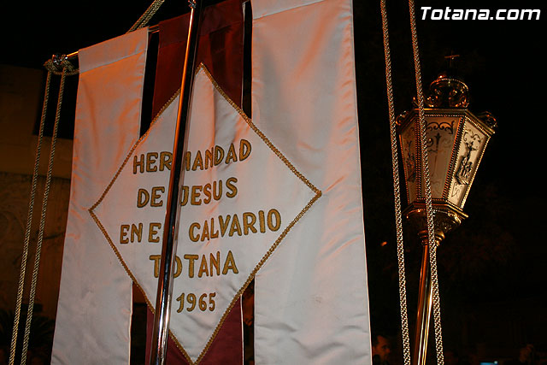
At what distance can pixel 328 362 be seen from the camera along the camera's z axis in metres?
1.57

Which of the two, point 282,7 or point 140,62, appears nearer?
point 282,7

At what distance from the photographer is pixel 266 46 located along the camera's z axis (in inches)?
78.7

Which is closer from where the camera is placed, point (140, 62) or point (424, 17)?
point (140, 62)

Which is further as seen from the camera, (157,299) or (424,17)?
(424,17)

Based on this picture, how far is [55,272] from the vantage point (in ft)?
27.1

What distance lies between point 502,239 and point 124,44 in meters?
7.09

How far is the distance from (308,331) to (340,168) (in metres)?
0.56

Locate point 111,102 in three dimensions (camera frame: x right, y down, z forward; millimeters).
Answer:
(-796, -395, 2416)

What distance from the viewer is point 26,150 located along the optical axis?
27.3ft

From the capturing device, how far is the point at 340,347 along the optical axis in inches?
61.3

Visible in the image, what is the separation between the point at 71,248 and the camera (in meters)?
2.27

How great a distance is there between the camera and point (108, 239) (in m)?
2.15

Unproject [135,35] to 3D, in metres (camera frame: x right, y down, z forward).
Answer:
(-0.68, -0.72, 2.42)

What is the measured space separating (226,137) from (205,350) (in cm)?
84

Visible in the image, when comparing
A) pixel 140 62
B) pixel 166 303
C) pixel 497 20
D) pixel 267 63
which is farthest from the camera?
pixel 497 20

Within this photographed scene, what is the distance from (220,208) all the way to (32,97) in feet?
25.6

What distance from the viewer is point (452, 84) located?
2723 millimetres

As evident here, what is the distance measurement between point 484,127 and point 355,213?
1348 millimetres

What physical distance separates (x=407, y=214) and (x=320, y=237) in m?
0.90

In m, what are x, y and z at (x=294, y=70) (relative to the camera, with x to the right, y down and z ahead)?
(0.08, -0.44, 1.92)

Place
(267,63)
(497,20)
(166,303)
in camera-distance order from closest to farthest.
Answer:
(166,303) → (267,63) → (497,20)

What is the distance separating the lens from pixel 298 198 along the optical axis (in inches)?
69.6
